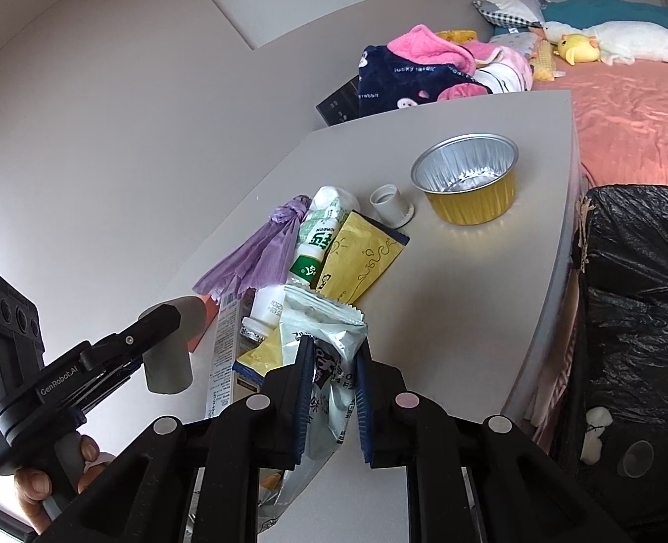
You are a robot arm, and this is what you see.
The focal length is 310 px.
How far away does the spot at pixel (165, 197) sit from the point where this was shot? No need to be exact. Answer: That's 43 centimetres.
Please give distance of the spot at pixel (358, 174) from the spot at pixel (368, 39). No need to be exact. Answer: Around 59 centimetres, point to point.
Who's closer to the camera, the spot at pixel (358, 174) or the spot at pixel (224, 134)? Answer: The spot at pixel (358, 174) is in front.
